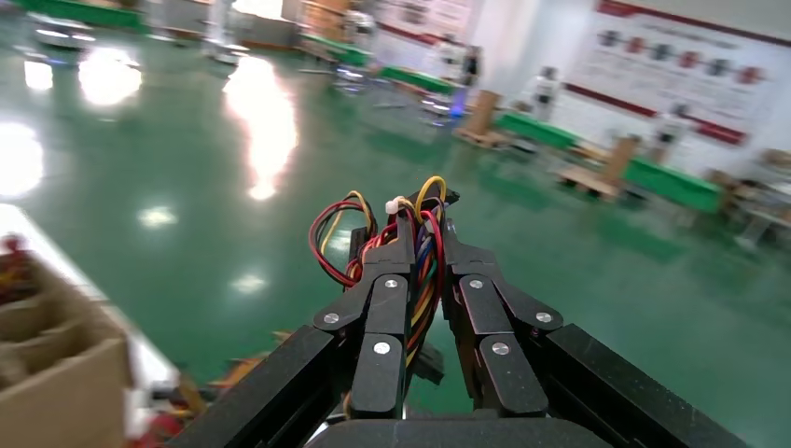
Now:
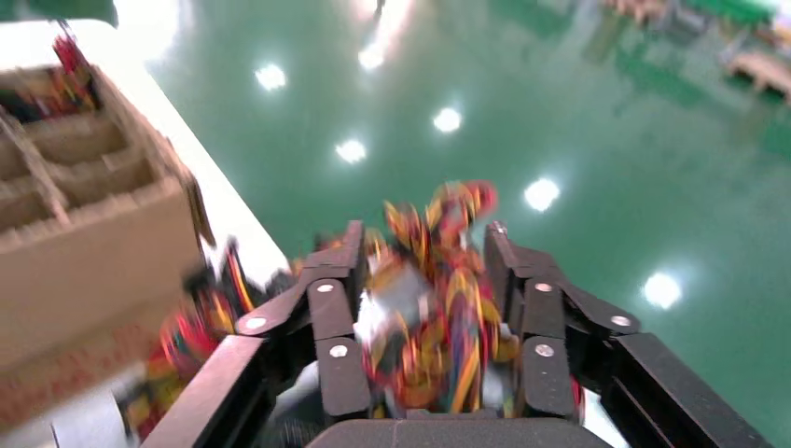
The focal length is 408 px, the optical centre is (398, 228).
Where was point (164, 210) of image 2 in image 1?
[103, 361]
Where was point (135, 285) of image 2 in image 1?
[70, 431]
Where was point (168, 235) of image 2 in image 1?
[103, 382]
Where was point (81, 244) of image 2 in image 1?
[33, 399]
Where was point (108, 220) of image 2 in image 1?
[59, 376]
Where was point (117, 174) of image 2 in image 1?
[56, 343]
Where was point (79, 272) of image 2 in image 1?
[25, 425]
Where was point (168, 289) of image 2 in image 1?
[97, 432]
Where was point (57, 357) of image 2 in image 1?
out of view
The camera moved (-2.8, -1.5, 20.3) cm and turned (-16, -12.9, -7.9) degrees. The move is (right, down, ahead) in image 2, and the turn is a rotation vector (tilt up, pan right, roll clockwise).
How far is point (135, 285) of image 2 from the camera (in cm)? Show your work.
In image 1: (70, 431)
Lens distortion: small
Without the rotation = (70, 431) rotated by (16, 12.9, 7.9) degrees = (204, 255)
Disparity in x = 204 - 135 = 69 px
Pixels from centre = 204 - 398 = -194 px
Depth = (focal length * move right - pixels from centre * move ahead) / disparity = (408 * (-2.8) - (-194) * 20.3) / 69 = (-1142.4 - (-3938.2)) / 69 = 2795.8 / 69 = 40.5 cm
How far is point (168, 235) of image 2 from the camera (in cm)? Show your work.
In image 1: (103, 382)
Lens distortion: small
Without the rotation = (103, 382) rotated by (16, 12.9, 7.9) degrees = (227, 222)
Disparity in x = 227 - 168 = 59 px
Pixels from centre = 227 - 398 = -171 px
Depth = (focal length * move right - pixels from centre * move ahead) / disparity = (408 * (-2.8) - (-171) * 20.3) / 59 = (-1142.4 - (-3471.3)) / 59 = 2328.9 / 59 = 39.5 cm
